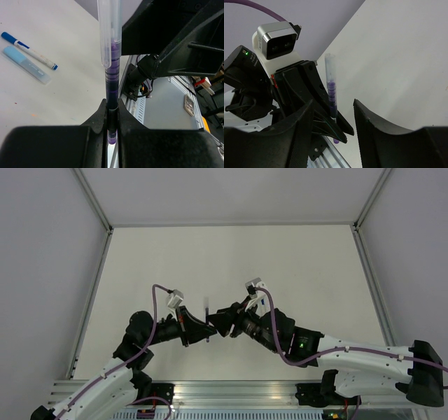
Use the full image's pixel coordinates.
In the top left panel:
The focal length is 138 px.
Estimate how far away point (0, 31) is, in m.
0.34
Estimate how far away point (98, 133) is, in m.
0.07
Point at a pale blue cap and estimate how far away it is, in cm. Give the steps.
Pixel: (14, 54)
Endpoints: (5, 47), (22, 60)
Span in pixels = √((22 - 5)² + (60 - 47)²) = 21 px
Physical span ≈ 4.6 cm
Depth = focal length × physical span / span in pixels = 138 × 4.6 / 21 = 30.2 cm
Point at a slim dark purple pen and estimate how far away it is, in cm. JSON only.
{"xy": [113, 82], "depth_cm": 9.6}
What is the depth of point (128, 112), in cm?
10.2
